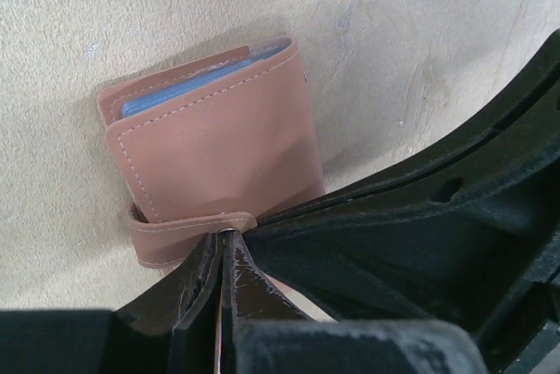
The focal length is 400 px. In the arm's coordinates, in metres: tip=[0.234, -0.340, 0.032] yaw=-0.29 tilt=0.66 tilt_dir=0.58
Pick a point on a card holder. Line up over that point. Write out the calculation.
Card holder: at (213, 143)
Going straight down, the gripper lands at: (201, 216)
Error right in the image ≈ -0.003 m
Error up in the image ≈ 0.037 m
Image right, in the arm's axes = (cos(yaw), sin(yaw)) = (cos(-0.29), sin(-0.29)) = (0.958, -0.286)
Image up, in the arm's axes = (-sin(yaw), cos(yaw)) = (0.286, 0.958)
Move = error right × image right + error up × image up = -0.003 × (0.958, -0.286) + 0.037 × (0.286, 0.958) = (0.008, 0.036) m
Target = tip + move = (0.234, -0.340) + (0.008, 0.036) = (0.242, -0.304) m
Distance to move = √(0.008² + 0.036²) = 0.037 m
Lined up to begin with (within 0.02 m)? 0.037 ≥ 0.02, so no
